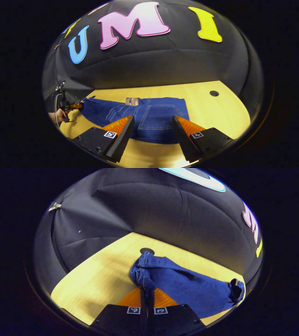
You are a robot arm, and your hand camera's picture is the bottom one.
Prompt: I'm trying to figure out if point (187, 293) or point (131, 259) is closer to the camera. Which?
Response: Point (187, 293).

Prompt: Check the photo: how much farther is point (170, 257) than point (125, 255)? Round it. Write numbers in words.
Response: Five centimetres.

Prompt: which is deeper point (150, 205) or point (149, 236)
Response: Point (149, 236).

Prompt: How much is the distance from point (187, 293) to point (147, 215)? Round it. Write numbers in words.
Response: Thirty-three centimetres.

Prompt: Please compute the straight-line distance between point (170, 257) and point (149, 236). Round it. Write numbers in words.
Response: Sixteen centimetres.

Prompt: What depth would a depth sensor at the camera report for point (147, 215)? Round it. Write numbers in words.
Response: Twenty-seven centimetres.

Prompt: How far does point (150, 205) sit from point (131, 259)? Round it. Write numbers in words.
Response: Twenty-three centimetres.

